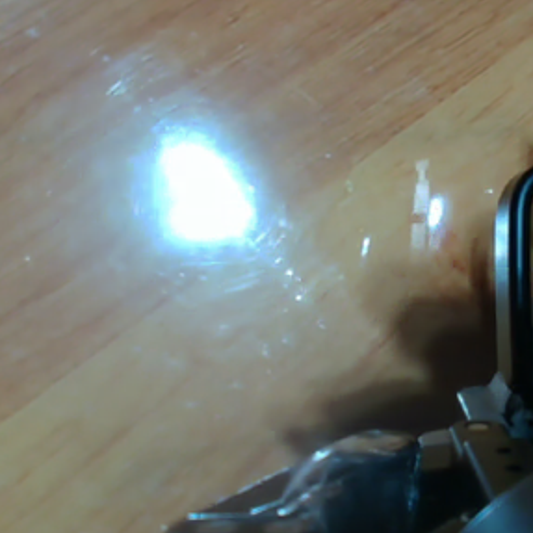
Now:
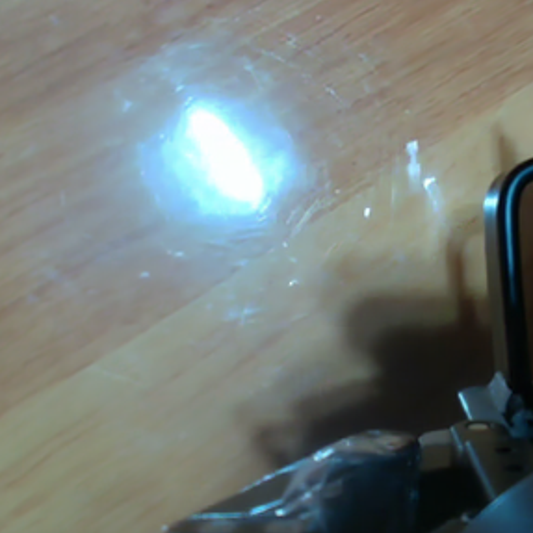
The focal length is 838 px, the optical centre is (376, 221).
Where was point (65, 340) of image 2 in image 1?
out of view
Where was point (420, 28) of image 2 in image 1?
[258, 104]
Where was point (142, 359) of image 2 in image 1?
out of view
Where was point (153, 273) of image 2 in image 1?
out of view
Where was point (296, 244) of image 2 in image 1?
[142, 334]
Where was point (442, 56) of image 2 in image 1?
[283, 131]
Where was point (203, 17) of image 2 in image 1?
[32, 110]
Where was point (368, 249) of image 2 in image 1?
[218, 334]
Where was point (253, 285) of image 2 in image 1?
[99, 379]
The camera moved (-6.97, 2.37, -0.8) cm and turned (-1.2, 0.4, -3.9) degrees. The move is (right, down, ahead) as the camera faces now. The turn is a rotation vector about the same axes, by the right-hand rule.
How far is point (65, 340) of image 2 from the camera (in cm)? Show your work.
Match in image 1: out of view, so can't triangulate
Depth by eye ≈ 35.3 cm
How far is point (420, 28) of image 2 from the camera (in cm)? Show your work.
Match in image 1: (258, 104)
Lens distortion: small
Without the rotation = (258, 104) rotated by (1.2, -0.4, 3.9) degrees = (261, 78)
Parallax in x = 261 − 420 = -159 px
Pixels from centre = 261 − 376 = -115 px
Depth = (focal length × move right − pixels from centre × move ahead) / parallax = (838 × (-6.97) − (-115) × (-0.8)) / (-159) = (-5840.86 − 92) / (-159) = -5932.86 / (-159) = 37.3 cm
